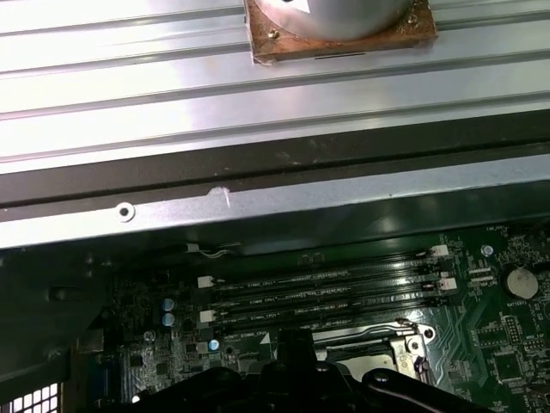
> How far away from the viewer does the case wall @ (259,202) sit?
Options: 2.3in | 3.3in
3.3in
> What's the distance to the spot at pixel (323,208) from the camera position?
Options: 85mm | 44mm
85mm
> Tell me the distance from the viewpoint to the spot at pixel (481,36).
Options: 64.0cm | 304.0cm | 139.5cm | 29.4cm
29.4cm
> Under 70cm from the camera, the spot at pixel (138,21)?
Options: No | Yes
Yes
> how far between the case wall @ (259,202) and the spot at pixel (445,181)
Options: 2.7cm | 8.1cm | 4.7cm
4.7cm
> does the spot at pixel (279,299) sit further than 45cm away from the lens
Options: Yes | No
No
